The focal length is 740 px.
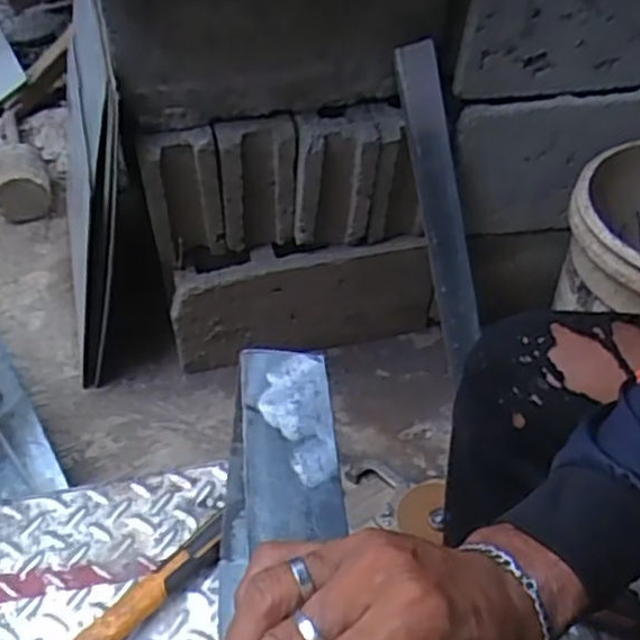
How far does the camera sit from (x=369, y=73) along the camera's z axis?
966mm

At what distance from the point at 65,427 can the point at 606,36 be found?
905 mm

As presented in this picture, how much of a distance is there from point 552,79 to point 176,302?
0.579m

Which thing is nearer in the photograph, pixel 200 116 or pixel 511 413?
pixel 511 413

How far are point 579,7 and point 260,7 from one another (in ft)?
1.285

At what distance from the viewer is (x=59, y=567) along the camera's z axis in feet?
1.979

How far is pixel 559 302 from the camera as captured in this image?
3.376 feet

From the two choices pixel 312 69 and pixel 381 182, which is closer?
pixel 312 69

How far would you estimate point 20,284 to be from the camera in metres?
1.321

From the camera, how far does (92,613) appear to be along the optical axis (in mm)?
575

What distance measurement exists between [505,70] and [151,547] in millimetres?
711

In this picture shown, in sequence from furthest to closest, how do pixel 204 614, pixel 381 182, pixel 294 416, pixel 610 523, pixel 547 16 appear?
pixel 381 182 > pixel 547 16 > pixel 204 614 > pixel 294 416 > pixel 610 523

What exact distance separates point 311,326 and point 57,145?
77.4cm

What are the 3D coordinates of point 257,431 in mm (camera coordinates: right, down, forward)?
(-33, 59, 386)

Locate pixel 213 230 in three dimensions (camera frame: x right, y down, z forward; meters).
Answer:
(-0.150, -0.124, 1.036)

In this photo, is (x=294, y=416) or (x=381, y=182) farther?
(x=381, y=182)

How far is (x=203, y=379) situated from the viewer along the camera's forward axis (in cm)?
115.5

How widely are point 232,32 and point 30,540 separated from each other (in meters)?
0.579

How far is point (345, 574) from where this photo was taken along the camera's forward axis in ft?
0.945

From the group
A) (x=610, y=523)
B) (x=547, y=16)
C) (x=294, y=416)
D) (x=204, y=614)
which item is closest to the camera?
(x=610, y=523)

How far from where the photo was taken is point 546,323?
0.488m

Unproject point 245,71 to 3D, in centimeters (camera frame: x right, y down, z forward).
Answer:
(-9.1, -29.9, 90.9)

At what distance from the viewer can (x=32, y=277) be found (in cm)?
133.8
